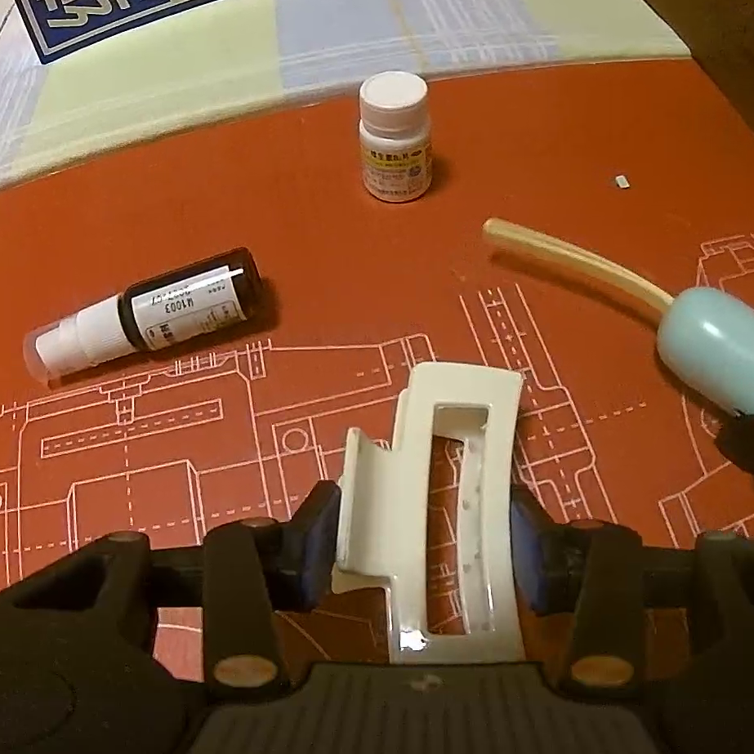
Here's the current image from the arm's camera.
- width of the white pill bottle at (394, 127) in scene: 2.5 centimetres
